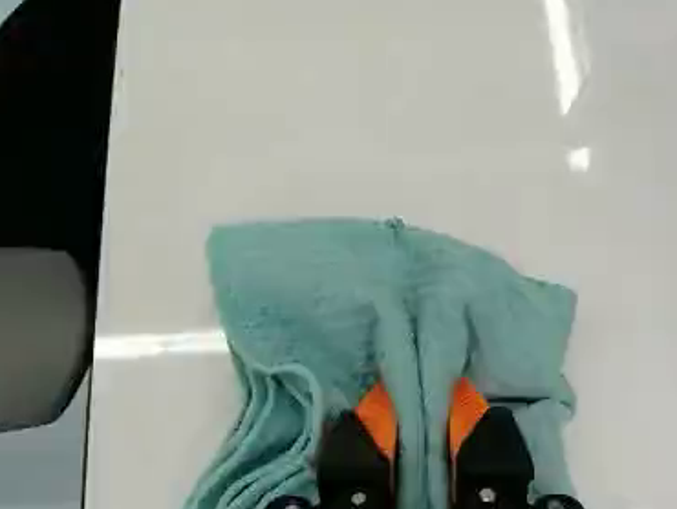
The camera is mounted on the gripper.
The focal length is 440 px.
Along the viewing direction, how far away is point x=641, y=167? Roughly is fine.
About 23 cm from the camera.
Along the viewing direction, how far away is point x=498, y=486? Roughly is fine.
About 11 cm from the camera.
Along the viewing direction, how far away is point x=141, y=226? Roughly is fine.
About 26 cm from the camera.
